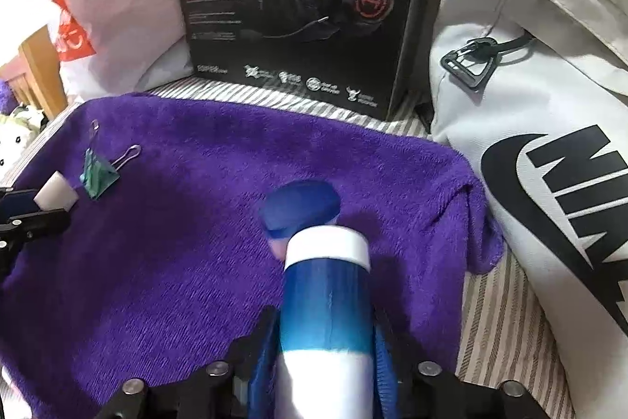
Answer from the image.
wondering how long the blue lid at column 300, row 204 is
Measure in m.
About 0.035m.

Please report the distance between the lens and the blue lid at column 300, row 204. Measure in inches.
About 4.7in.

